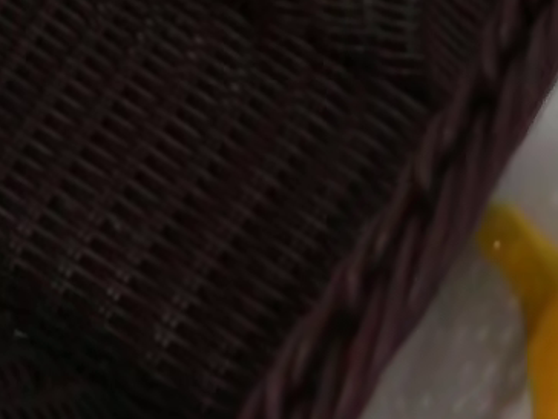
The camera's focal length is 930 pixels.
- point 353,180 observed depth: 25.9cm
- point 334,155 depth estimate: 26.3cm
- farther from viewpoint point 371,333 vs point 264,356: point 264,356
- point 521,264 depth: 25.5cm
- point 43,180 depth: 29.2cm
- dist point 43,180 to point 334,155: 9.3cm
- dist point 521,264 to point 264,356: 7.5cm
